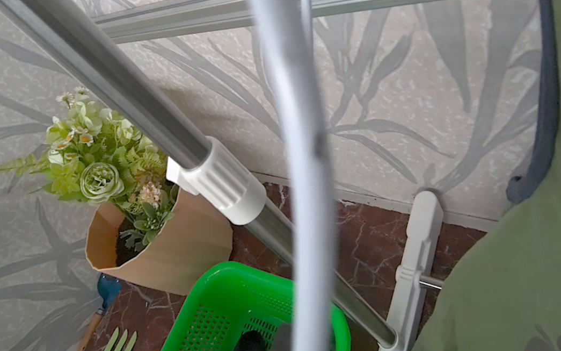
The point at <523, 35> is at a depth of 0.28 m.
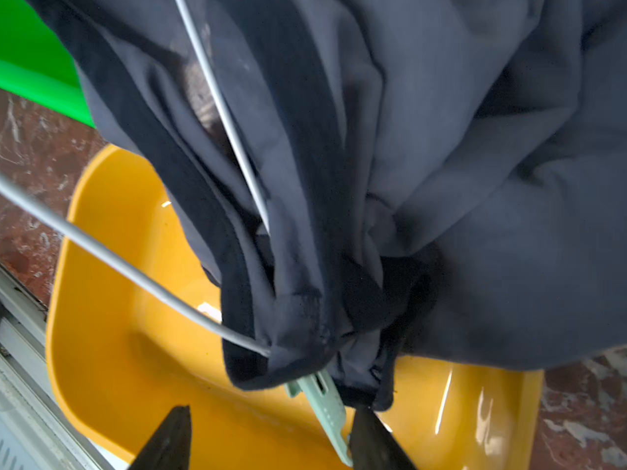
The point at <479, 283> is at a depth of 0.14 m.
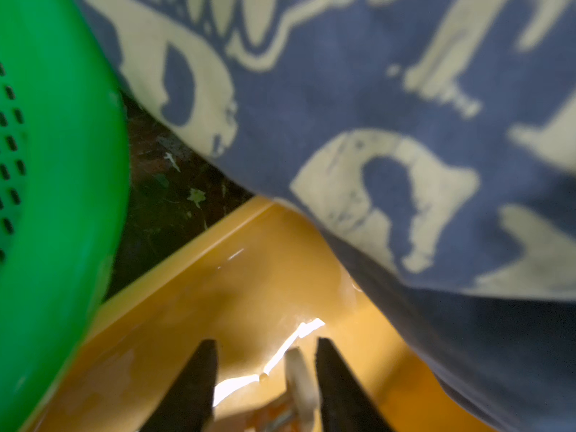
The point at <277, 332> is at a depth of 0.14 m.
